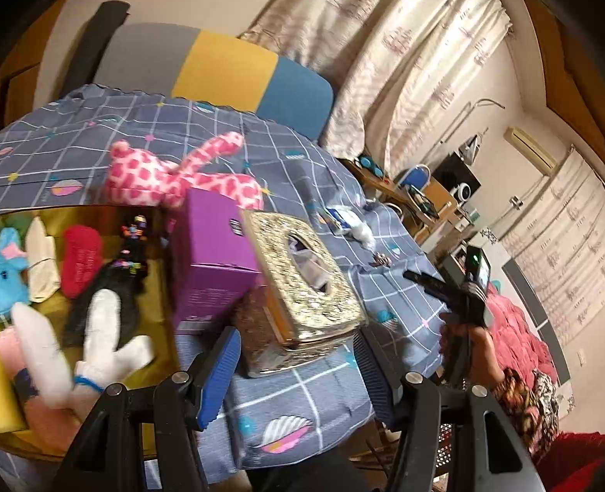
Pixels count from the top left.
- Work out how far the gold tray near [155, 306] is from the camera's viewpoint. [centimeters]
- 22.6 centimeters
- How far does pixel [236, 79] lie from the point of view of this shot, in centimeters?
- 79.5 centimeters
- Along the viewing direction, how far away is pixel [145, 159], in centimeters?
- 24.4 centimeters
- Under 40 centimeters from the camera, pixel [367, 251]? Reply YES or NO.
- NO
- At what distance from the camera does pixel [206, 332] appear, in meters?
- 0.239 meters
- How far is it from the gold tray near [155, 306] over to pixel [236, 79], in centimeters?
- 96.2 centimeters
